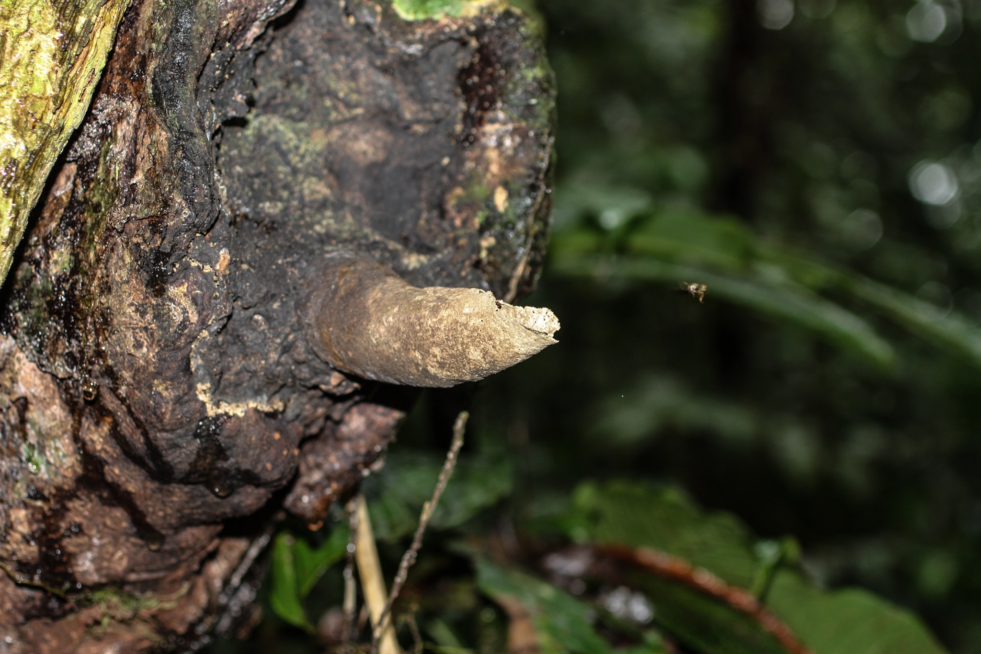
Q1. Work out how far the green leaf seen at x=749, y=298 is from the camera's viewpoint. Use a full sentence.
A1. The camera sees the green leaf seen at x=749, y=298 at a depth of 50.5 centimeters.

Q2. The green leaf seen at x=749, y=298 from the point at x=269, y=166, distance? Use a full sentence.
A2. A string stretched from the green leaf seen at x=749, y=298 to the point at x=269, y=166 would measure 27.6 centimeters.

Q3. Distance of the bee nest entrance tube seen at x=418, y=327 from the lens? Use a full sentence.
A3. The estimated depth of the bee nest entrance tube seen at x=418, y=327 from the camera is 26.9 centimeters.

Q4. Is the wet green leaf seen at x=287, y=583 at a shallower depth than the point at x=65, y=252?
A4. nope

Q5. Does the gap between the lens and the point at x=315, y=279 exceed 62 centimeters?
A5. nope

